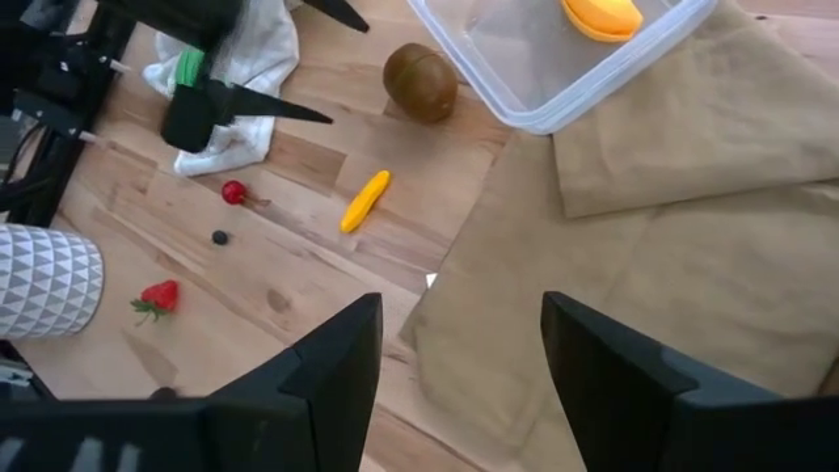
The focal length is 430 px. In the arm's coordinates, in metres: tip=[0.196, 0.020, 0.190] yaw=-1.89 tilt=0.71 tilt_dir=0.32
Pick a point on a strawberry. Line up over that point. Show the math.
Strawberry: pixel (155, 303)
Going straight down, the gripper lands at: (580, 315)
Gap right in the image ≈ -0.417 m
Gap up in the image ≈ 0.013 m
Image right, in the arm's axes = (cos(yaw), sin(yaw)) = (cos(-1.89), sin(-1.89)) = (-0.314, -0.949)
Image up, in the arm's axes = (-sin(yaw), cos(yaw)) = (0.949, -0.314)
Move = gap right × image right + gap up × image up = -0.417 × (-0.314, -0.949) + 0.013 × (0.949, -0.314) = (0.143, 0.392) m
Goal = tip + move = (0.196, 0.020) + (0.143, 0.392) = (0.339, 0.412) m
Distance to move = √(0.143² + 0.392²) = 0.417 m
Already lined up (within 0.02 m)? 0.417 ≥ 0.02, so no
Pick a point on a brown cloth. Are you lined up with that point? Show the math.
Brown cloth: pixel (709, 269)
Going straight down, the gripper lands at: (580, 315)
Gap right in the image ≈ 0.079 m
Gap up in the image ≈ 0.029 m
Image right, in the arm's axes = (cos(yaw), sin(yaw)) = (cos(-1.89), sin(-1.89)) = (-0.314, -0.949)
Image up, in the arm's axes = (-sin(yaw), cos(yaw)) = (0.949, -0.314)
Move = gap right × image right + gap up × image up = 0.079 × (-0.314, -0.949) + 0.029 × (0.949, -0.314) = (0.003, -0.084) m
Goal = tip + move = (0.196, 0.020) + (0.003, -0.084) = (0.199, -0.064) m
Distance to move = √(0.003² + (-0.084)²) = 0.084 m
Lined up (within 0.02 m)? 0.084 ≥ 0.02, so no
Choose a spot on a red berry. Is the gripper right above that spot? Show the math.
Red berry: pixel (234, 190)
Going straight down, the gripper lands at: (580, 315)
Gap right in the image ≈ -0.325 m
Gap up in the image ≈ 0.125 m
Image right, in the arm's axes = (cos(yaw), sin(yaw)) = (cos(-1.89), sin(-1.89)) = (-0.314, -0.949)
Image up, in the arm's axes = (-sin(yaw), cos(yaw)) = (0.949, -0.314)
Move = gap right × image right + gap up × image up = -0.325 × (-0.314, -0.949) + 0.125 × (0.949, -0.314) = (0.221, 0.269) m
Goal = tip + move = (0.196, 0.020) + (0.221, 0.269) = (0.417, 0.289) m
Distance to move = √(0.221² + 0.269²) = 0.348 m
Lined up (within 0.02 m)? 0.348 ≥ 0.02, so no
